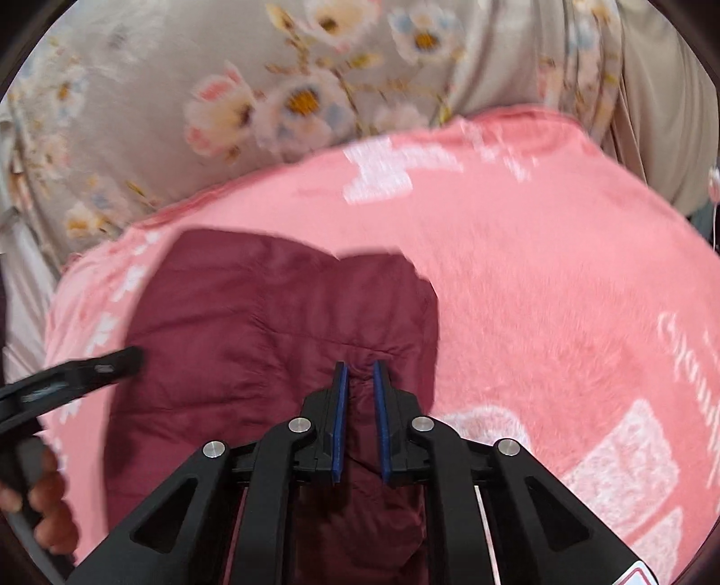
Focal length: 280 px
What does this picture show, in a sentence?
It shows a black two-jawed gripper at a piece of maroon fabric spread on a pink and white cloth.
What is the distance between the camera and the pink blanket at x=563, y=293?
0.206 m
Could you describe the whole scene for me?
A dark maroon piece of fabric lies on a pink cloth with white patterns, with flowered fabric behind it. A black gripper with blue-edged tips reaches in from the bottom, and part of a hand and another black device show at the left edge.
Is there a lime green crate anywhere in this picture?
No, there is no lime green crate in view.
